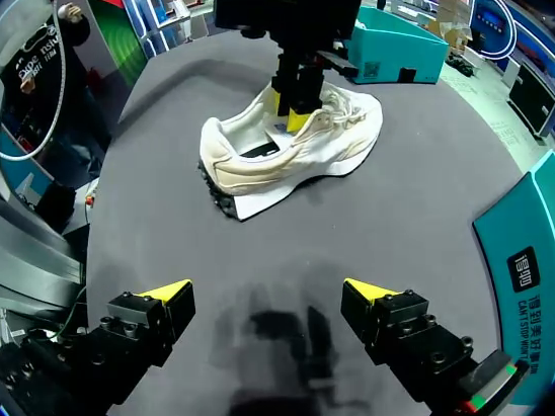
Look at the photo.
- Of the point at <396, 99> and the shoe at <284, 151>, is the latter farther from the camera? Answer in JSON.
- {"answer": false}
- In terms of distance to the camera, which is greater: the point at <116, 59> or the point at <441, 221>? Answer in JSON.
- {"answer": "point at <116, 59>"}
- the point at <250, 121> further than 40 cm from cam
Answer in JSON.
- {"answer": false}
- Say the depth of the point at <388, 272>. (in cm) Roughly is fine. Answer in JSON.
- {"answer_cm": 22}
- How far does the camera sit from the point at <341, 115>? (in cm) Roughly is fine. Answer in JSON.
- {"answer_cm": 23}
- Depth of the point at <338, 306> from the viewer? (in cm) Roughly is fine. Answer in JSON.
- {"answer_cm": 21}
